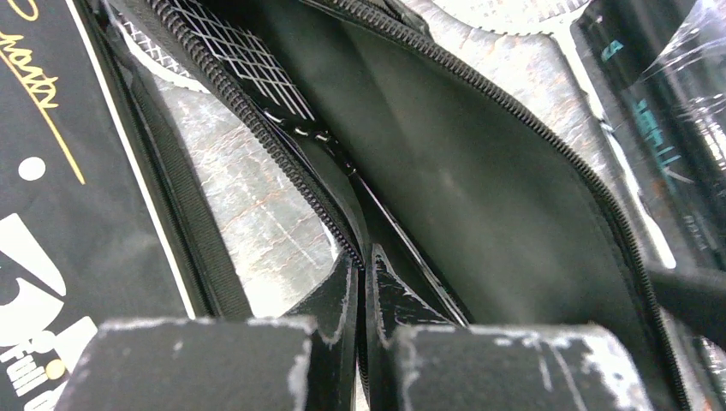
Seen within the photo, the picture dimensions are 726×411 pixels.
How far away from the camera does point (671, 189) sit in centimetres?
27.1

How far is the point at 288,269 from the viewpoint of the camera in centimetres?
26.6

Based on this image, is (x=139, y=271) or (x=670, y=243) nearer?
(x=139, y=271)

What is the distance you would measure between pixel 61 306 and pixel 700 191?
0.439m

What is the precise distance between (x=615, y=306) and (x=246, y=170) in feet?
0.778

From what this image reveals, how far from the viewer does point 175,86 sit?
0.908 feet

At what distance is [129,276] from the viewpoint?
24.8 centimetres

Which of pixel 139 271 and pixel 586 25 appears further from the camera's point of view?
pixel 586 25

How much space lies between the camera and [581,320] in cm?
15.9

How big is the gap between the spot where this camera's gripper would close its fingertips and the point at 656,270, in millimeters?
129

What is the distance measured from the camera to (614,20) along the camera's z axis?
0.263 metres

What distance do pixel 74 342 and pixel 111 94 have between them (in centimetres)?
16.9

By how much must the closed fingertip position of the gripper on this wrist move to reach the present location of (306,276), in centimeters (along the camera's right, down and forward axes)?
(-4.3, 3.2, 11.7)

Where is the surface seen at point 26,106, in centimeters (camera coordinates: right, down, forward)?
(-24.3, -7.1, 26.0)

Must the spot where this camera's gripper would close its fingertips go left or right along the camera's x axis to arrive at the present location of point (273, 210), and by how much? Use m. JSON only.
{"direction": "left", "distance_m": 0.068}

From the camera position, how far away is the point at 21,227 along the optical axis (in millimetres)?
248

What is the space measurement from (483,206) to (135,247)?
0.228 metres

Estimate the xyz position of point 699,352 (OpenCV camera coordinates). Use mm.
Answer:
(237, 105, 264)

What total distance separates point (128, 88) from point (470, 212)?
257 millimetres

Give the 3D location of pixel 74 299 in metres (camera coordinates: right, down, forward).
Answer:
(-0.196, 0.062, 0.244)

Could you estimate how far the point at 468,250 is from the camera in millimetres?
181

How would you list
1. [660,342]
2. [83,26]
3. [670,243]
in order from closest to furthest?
[660,342] < [83,26] < [670,243]

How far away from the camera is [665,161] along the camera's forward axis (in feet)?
0.868

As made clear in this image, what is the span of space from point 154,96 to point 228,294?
0.517 ft

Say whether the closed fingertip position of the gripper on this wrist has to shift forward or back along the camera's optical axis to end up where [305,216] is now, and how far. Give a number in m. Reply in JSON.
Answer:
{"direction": "forward", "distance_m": 0.123}

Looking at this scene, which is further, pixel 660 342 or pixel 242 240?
pixel 242 240

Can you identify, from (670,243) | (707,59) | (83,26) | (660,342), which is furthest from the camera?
(670,243)
